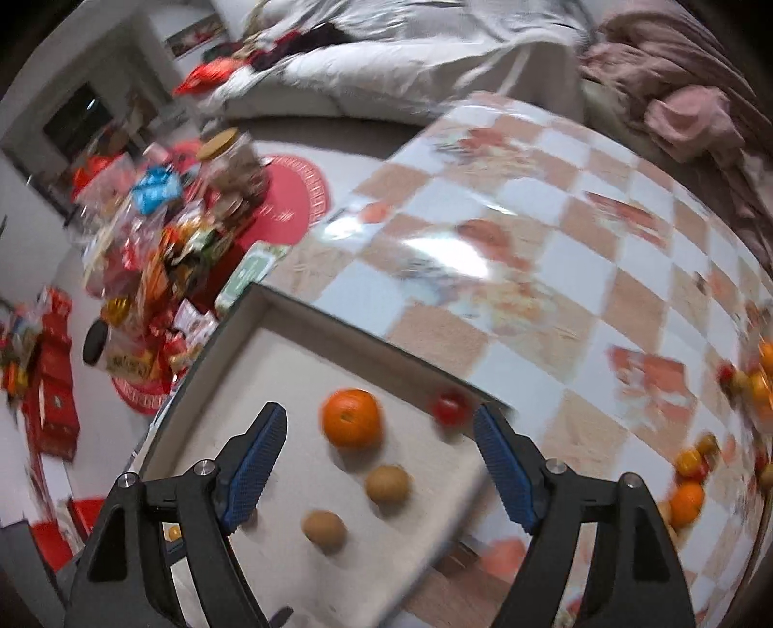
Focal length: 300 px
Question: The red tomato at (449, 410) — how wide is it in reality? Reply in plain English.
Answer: The red tomato at (449, 410) has a width of 2.1 cm.

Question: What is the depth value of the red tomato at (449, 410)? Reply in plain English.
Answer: The distance from the camera to the red tomato at (449, 410) is 16.8 cm.

